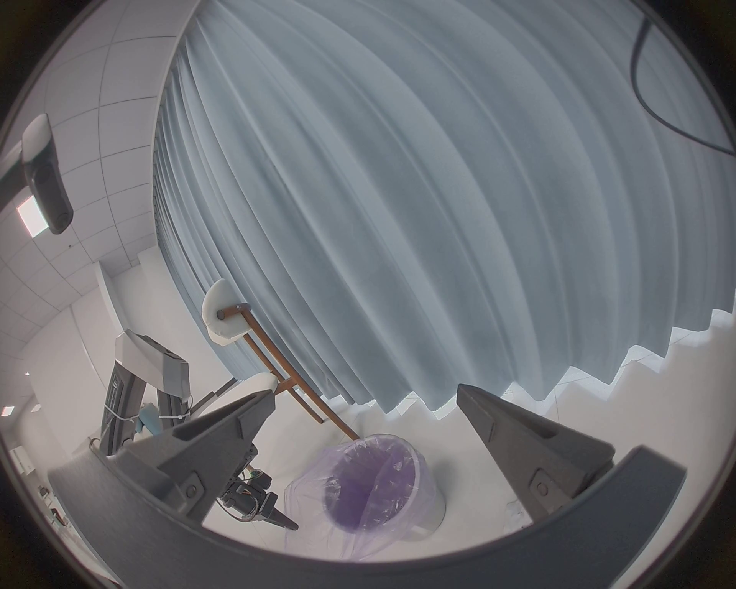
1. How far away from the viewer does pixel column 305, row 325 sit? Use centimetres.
78.3 centimetres
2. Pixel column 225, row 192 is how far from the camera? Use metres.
0.656 metres
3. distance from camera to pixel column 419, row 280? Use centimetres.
45.8 centimetres
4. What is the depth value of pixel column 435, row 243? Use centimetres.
43.2 centimetres
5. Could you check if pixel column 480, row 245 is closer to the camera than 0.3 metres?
No
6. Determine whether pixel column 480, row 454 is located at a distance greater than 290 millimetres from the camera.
Yes
